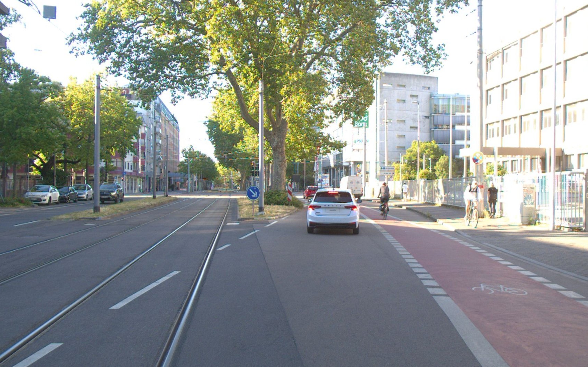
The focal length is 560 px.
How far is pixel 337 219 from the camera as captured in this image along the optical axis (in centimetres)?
1735

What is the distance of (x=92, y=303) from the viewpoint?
7385 mm

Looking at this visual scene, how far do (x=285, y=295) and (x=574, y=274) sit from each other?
18.6 feet

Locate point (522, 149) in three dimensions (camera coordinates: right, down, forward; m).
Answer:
(24.87, -3.48, 59.69)

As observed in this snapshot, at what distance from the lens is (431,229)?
20973 millimetres

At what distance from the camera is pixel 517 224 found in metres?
21.3

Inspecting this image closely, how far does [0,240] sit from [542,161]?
2400 inches

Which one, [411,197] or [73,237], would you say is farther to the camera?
[411,197]

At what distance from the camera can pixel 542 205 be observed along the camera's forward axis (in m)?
21.1

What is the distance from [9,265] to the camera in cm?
1090

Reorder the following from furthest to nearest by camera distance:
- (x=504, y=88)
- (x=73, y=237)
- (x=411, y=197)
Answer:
1. (x=504, y=88)
2. (x=411, y=197)
3. (x=73, y=237)

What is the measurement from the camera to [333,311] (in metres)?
6.95

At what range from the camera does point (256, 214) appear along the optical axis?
2707cm

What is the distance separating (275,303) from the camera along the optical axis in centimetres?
733

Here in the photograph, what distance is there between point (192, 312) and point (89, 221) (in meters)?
18.1

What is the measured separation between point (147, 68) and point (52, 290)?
28387 millimetres

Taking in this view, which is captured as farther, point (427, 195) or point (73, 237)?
point (427, 195)

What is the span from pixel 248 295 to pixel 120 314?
5.87 feet

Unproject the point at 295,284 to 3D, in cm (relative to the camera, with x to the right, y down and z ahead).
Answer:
(2, 151, 871)

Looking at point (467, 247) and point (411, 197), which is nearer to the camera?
point (467, 247)

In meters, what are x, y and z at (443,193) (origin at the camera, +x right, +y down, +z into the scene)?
(11.25, 0.70, 41.47)

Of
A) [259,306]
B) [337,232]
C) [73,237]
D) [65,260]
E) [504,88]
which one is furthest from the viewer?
[504,88]

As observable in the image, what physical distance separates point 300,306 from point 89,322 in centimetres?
251
